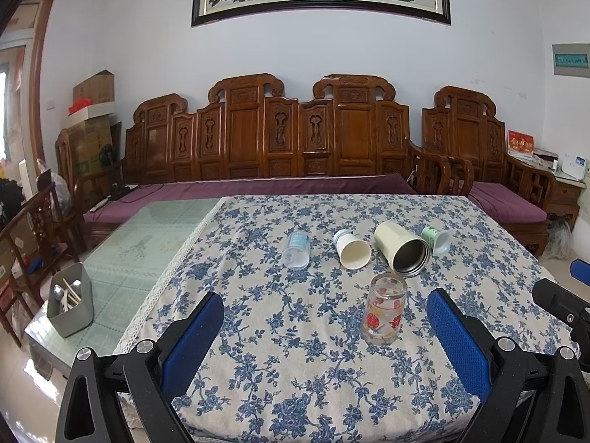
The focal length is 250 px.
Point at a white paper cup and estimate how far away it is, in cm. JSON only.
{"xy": [352, 249], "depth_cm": 52.8}
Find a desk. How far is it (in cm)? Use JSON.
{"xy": [253, 406], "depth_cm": 25.8}
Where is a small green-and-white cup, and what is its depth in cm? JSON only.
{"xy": [438, 239], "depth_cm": 57.2}
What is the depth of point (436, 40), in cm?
129.3
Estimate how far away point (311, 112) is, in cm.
146.8
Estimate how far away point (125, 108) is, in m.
1.410
